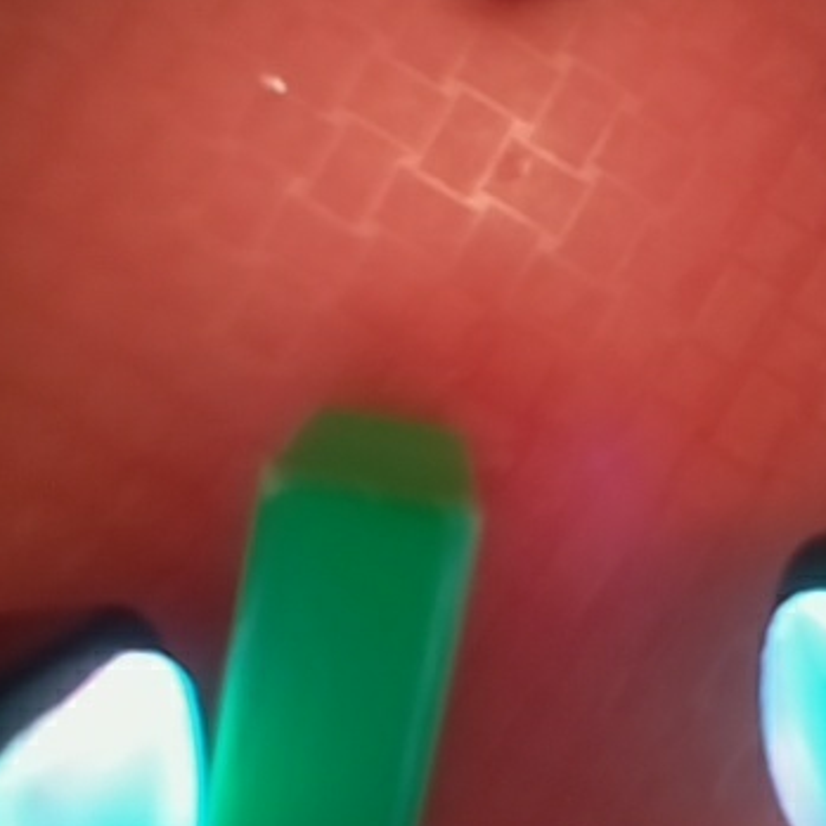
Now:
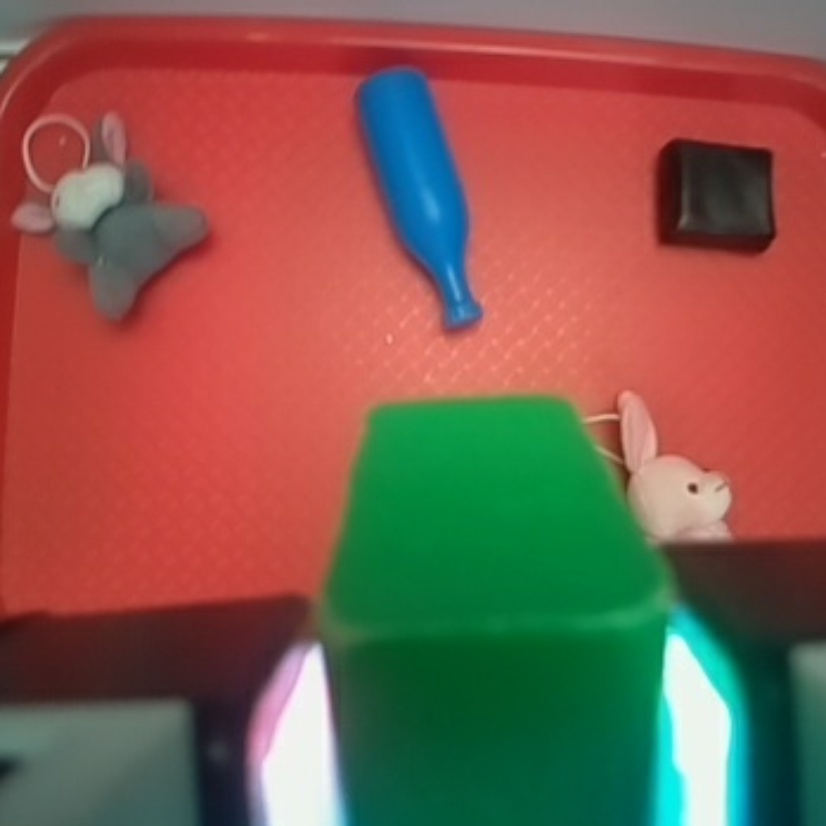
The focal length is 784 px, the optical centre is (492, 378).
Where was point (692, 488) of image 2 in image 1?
out of view
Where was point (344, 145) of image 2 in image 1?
out of view
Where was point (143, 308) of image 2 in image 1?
out of view
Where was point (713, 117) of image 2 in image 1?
out of view
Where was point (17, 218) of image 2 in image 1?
out of view
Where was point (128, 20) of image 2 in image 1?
out of view
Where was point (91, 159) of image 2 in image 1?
out of view
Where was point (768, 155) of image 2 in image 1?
out of view
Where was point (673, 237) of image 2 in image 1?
out of view
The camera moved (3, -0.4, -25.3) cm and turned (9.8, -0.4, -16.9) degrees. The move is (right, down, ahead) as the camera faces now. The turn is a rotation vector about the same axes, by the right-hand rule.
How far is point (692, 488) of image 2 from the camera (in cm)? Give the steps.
Same point in image 1: out of view, so can't triangulate
Depth ~ 30.4 cm
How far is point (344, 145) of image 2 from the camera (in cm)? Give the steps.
Same point in image 1: out of view, so can't triangulate
Depth ~ 33.5 cm
